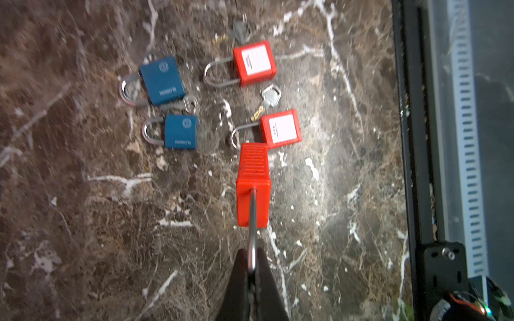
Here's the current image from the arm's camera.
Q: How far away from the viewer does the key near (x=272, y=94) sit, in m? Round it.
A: Maybe 0.24 m.
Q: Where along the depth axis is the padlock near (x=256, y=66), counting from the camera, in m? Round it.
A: About 0.22 m.
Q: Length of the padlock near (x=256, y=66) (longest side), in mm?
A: Roughly 89 mm at its longest.
